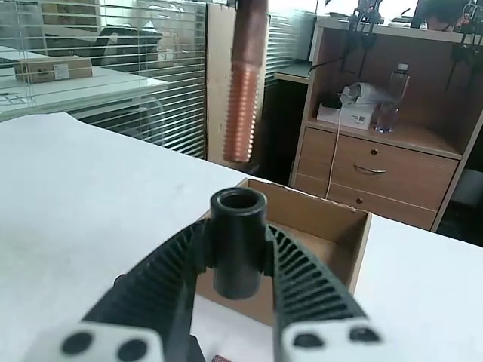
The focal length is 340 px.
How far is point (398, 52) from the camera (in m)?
1.150
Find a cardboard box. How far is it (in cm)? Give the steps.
Position in the image: (38, 69)
Opposite edges: (52, 58), (54, 80)
Span in pixels = sqrt((54 - 52)^2 + (80 - 58)^2) = 22 px
Actual span ≈ 5.5 cm
Distance from the camera = focal length * actual span / span in pixels = 340 * 5.5 / 22 = 85.0 cm
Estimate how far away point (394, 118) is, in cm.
108.2
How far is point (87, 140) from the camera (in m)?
0.592
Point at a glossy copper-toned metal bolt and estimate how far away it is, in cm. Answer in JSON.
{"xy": [250, 23], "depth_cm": 10.8}
